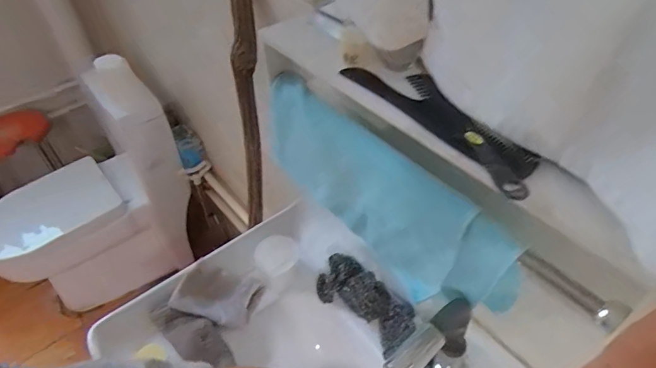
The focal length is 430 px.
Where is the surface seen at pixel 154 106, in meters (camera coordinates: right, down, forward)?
(-0.498, -0.224, 1.240)

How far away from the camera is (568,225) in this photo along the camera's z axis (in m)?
0.319

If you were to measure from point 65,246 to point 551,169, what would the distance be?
1.295 meters

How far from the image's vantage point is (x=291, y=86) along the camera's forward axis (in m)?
0.588

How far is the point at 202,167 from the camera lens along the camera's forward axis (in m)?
1.370

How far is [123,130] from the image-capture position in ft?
4.271

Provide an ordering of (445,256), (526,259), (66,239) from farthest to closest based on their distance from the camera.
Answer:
(66,239) → (445,256) → (526,259)

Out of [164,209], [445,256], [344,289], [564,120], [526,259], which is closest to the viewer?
[564,120]

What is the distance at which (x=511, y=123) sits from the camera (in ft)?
1.186

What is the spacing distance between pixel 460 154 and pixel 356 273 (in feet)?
1.319

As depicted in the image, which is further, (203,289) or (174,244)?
(174,244)

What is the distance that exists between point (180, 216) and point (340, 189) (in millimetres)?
1027

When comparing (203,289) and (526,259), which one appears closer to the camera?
(526,259)

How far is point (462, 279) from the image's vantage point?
47.6 centimetres

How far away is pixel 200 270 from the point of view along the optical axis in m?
0.721

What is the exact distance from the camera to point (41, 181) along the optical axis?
4.220ft

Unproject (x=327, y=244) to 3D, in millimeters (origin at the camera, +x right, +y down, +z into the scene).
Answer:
(-1, 115, 825)

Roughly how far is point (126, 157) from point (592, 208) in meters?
1.379

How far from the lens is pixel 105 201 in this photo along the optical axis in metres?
1.429

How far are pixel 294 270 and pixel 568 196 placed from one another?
497 mm

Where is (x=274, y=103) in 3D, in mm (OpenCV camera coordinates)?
(-81, -123, 653)

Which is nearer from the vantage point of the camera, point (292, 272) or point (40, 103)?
point (292, 272)

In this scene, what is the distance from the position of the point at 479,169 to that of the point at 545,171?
5.2 cm
